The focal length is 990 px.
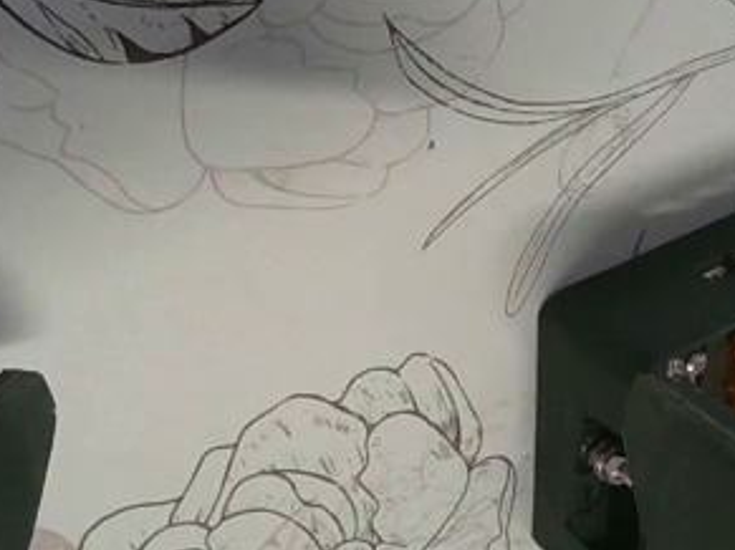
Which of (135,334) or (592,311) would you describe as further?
(592,311)

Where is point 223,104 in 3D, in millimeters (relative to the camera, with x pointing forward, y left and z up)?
(161, 24, 28)

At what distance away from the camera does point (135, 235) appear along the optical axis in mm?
164

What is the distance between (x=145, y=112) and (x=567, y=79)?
0.289 feet

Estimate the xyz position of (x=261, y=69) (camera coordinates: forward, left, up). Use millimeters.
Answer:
(162, 17, 34)

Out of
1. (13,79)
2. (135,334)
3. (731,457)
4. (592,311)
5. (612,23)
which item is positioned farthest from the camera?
(592,311)

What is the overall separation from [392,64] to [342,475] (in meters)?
0.09

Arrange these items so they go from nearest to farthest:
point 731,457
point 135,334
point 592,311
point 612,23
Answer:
point 731,457 → point 135,334 → point 612,23 → point 592,311

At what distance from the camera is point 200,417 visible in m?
0.19

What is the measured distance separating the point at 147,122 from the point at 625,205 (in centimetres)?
11.7

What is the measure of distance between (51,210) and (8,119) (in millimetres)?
16

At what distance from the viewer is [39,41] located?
0.464 ft

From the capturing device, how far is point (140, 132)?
0.16 metres

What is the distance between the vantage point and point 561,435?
0.779ft

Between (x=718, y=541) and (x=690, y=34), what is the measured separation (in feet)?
0.43

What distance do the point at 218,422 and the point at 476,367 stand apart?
6.3cm

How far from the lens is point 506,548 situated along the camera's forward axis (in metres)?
0.26

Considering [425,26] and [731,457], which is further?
[425,26]

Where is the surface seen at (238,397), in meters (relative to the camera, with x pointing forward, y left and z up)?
(0.191, 0.025, -0.024)

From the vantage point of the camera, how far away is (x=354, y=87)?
173 mm

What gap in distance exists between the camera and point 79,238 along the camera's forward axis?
158 millimetres

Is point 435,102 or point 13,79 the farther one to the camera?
point 435,102

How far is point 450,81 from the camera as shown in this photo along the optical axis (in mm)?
184
